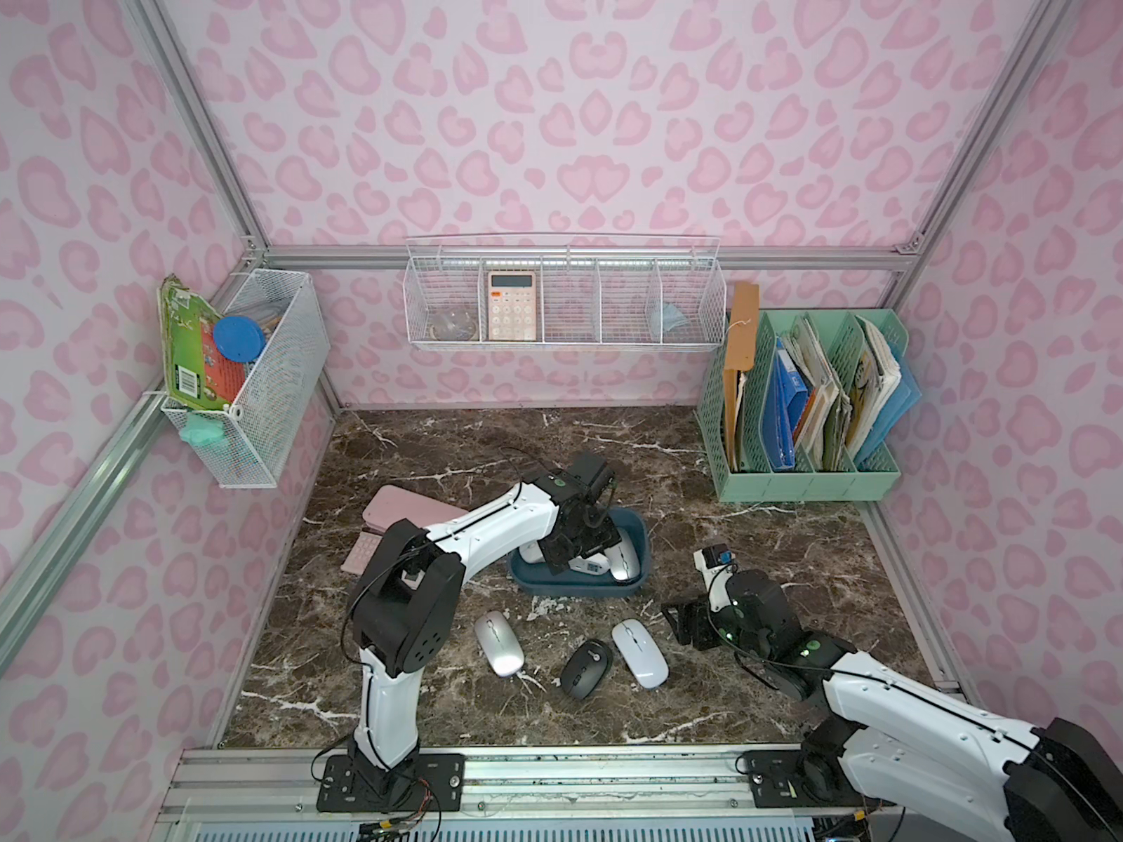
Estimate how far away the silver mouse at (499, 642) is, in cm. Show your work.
Edge pixels: (483, 610), (515, 674)
Physical span ~ 11.6 cm
Span in the image = sqrt((515 - 483)**2 + (674 - 610)**2) = 72 px
Focal length ~ 530 px
Distance = focal length * physical span / span in the image = 530 * 11.6 / 72 = 85.4 cm
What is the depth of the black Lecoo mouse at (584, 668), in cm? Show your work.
Edge pixels: (569, 695), (600, 641)
Physical span ~ 9.4 cm
Span in the image = sqrt((600 - 569)**2 + (695 - 641)**2) = 62 px
Distance = focal length * physical span / span in the image = 530 * 9.4 / 62 = 80.4 cm
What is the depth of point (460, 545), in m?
0.54
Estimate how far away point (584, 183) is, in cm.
89.7
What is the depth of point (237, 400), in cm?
70.7
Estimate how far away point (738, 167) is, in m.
0.88
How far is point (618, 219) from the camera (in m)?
0.94
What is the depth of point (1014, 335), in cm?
80.0
